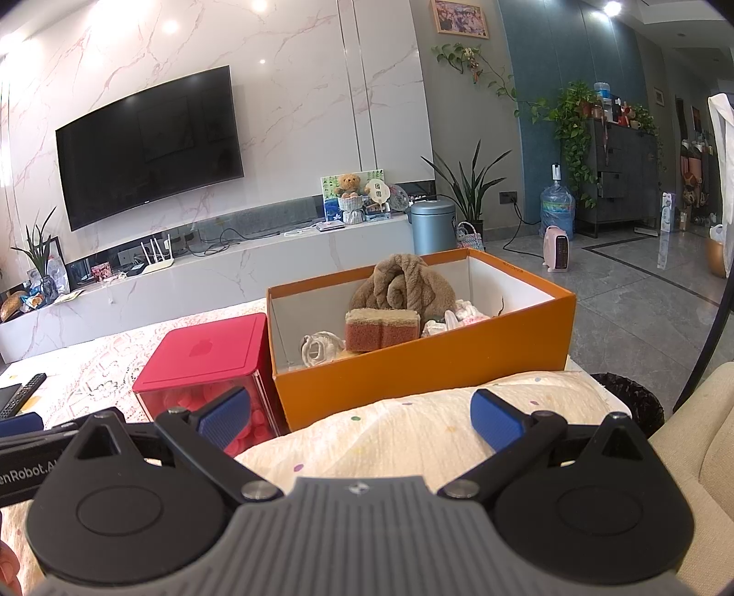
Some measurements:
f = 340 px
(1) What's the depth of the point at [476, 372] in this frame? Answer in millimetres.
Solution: 278 millimetres.
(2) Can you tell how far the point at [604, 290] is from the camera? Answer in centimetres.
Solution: 140.4 centimetres.
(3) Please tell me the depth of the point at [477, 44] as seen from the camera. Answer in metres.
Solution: 1.762 metres.
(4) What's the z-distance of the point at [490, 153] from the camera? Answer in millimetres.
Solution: 2087 millimetres.
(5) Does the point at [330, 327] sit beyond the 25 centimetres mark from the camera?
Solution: Yes.
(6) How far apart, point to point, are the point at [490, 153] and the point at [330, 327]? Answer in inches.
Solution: 86.0 inches.
